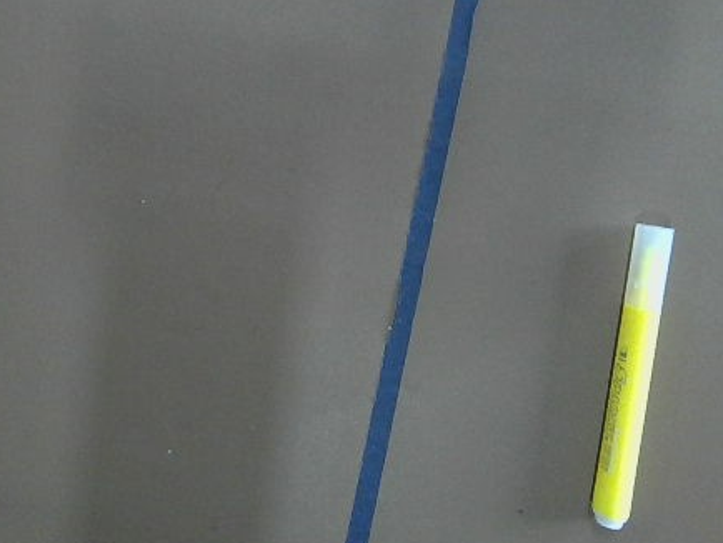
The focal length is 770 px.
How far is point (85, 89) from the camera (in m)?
0.352
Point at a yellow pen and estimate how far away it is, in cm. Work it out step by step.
Position in the image: (652, 240)
Edges: (607, 526), (654, 225)
Apparent span = √((654 - 607)² + (526 - 225)²) = 305 px
Real span ≈ 13.4 cm
Distance = focal length · real span / apparent span = 770 · 13.4 / 305 = 33.8 cm
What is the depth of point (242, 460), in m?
0.355
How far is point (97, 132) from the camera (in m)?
0.353
